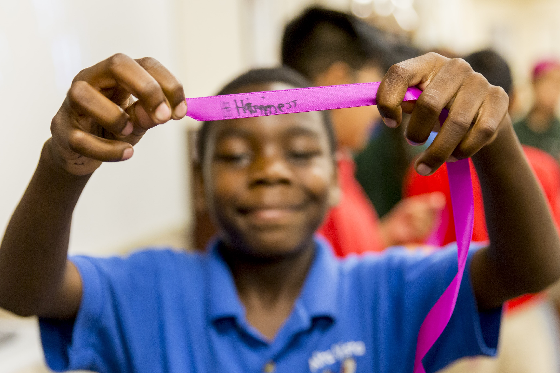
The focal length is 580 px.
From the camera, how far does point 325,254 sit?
85 centimetres

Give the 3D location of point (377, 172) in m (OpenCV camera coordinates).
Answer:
(0.36, -0.05, 2.16)

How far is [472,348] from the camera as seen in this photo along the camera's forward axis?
2.27 feet

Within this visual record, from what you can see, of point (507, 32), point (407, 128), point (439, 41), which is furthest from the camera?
point (507, 32)

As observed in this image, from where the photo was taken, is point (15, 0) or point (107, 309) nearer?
point (107, 309)

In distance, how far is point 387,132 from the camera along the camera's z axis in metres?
2.13

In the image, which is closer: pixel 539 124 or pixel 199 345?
pixel 199 345

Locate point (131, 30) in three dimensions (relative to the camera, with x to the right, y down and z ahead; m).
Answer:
(-0.51, -0.54, 2.03)

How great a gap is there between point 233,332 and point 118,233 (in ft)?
4.14

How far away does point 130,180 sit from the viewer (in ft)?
6.54

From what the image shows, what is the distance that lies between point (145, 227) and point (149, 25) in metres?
0.74

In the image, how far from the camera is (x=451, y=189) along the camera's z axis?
56cm

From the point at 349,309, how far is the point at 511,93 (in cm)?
150

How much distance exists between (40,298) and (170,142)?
1.77 meters

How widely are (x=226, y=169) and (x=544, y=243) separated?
1.28ft

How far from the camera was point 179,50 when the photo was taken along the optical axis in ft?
8.11

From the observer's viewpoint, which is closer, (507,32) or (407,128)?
(407,128)

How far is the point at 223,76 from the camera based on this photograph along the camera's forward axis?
293 cm

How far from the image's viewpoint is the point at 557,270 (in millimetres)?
612

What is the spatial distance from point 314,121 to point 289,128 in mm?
45

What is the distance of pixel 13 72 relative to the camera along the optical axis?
1.50m

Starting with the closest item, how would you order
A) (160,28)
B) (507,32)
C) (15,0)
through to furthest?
(15,0)
(160,28)
(507,32)

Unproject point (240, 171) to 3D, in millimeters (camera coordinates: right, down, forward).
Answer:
(-51, -19, 755)
